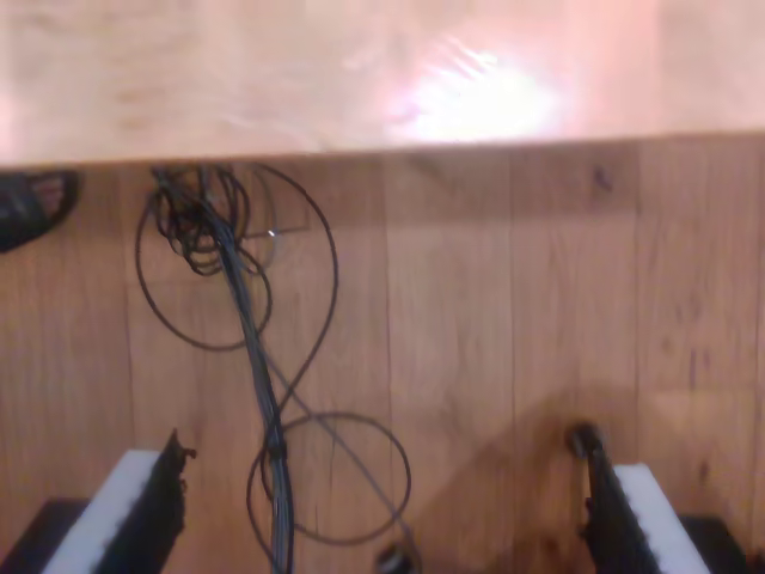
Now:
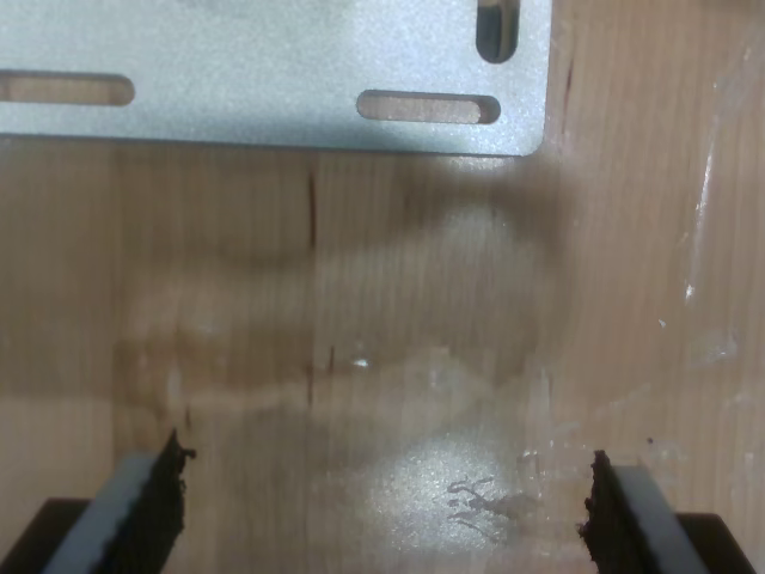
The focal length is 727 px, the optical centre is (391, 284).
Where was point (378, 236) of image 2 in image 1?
out of view
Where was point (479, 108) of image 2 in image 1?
out of view
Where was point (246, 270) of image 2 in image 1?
out of view
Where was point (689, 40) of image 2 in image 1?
out of view
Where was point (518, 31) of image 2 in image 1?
out of view
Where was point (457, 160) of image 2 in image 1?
out of view
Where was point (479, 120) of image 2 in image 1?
out of view
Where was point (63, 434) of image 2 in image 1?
out of view
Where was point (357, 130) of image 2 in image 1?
out of view
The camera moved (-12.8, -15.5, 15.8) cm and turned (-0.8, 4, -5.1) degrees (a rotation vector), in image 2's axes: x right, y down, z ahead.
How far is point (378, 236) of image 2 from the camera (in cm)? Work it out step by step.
Match in image 1: out of view, so can't triangulate
Estimated depth ≈ 16.9 cm
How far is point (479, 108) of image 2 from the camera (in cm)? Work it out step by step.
Match in image 1: out of view, so can't triangulate
Estimated depth ≈ 16.4 cm
